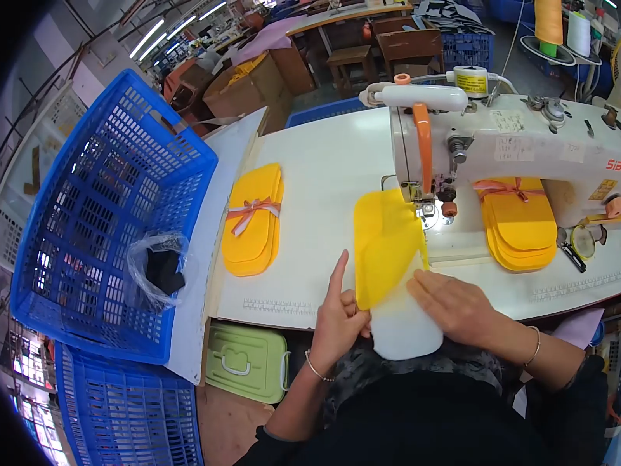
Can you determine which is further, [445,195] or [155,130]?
[155,130]

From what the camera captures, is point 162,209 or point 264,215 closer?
point 264,215

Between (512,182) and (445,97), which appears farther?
(512,182)

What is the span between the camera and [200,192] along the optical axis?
696 millimetres

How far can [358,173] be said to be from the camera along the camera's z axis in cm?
54.2

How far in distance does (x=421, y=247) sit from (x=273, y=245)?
281mm

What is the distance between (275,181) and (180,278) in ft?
1.184

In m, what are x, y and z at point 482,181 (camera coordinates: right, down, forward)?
(0.272, -0.084, 0.303)

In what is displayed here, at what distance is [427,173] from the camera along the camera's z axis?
20.0 cm

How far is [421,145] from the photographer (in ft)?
0.574

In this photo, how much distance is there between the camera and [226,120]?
79.8cm

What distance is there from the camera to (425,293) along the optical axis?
10.68 inches

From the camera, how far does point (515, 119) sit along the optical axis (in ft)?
0.495

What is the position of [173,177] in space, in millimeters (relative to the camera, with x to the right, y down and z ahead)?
(-547, -214, 815)

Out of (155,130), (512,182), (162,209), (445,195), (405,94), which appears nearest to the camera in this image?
(405,94)

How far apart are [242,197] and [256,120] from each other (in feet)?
1.234

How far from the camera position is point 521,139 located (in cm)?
15.2

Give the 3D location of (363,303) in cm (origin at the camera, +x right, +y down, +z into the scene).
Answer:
(7.3, 9.8, 31.9)

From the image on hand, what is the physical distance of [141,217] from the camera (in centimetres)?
82.2

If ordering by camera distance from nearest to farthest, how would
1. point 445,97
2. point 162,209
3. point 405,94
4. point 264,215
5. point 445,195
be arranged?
point 445,97 < point 405,94 < point 445,195 < point 264,215 < point 162,209

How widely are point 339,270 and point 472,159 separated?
0.737ft

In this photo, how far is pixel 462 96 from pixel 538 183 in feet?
0.943

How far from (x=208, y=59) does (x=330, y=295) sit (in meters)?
3.228
